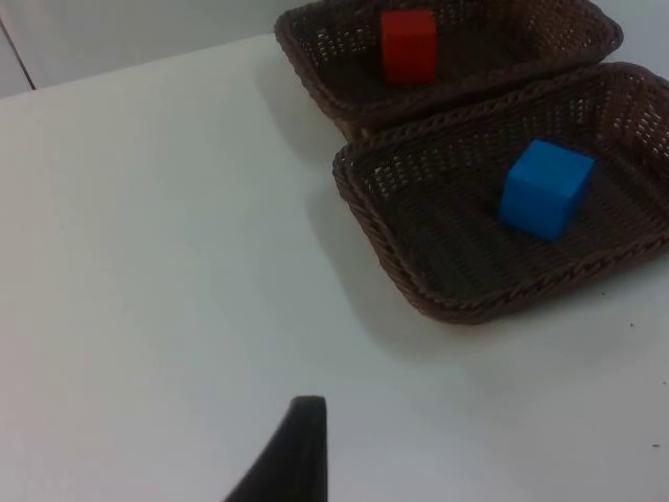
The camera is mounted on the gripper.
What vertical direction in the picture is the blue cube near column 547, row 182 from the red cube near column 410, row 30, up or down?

down

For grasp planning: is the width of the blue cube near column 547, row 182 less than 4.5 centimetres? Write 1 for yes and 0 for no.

0

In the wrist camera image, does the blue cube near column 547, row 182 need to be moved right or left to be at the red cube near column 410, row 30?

left

